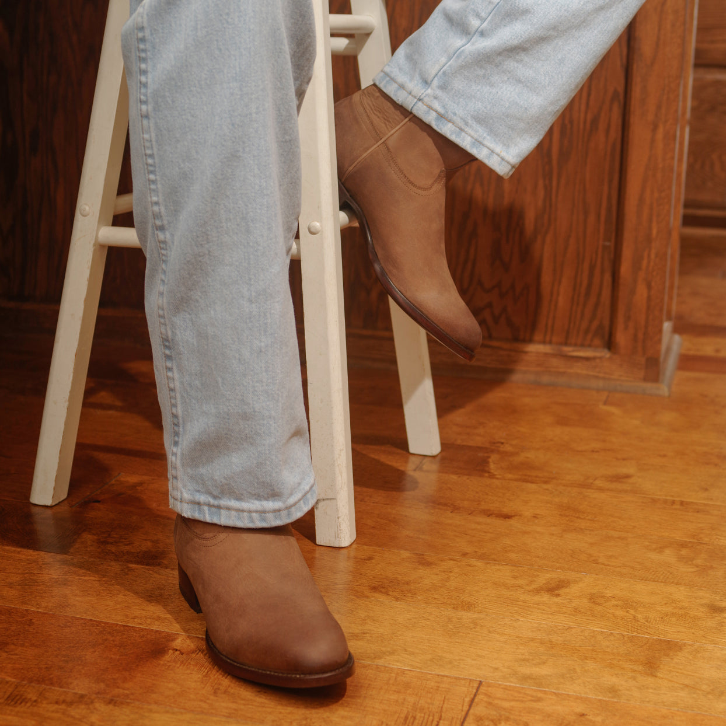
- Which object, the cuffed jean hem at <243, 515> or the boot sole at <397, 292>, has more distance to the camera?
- the boot sole
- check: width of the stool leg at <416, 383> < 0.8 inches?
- no
